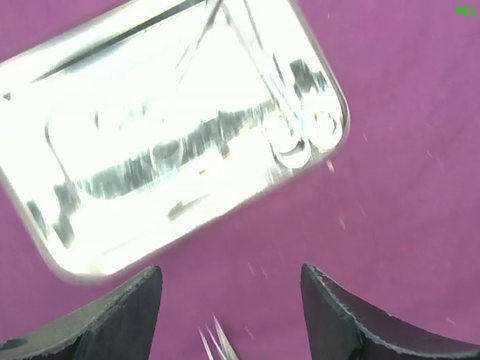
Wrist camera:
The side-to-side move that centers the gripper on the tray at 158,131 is 6.0 cm to the left.
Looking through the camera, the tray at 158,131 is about 25.5 cm away.
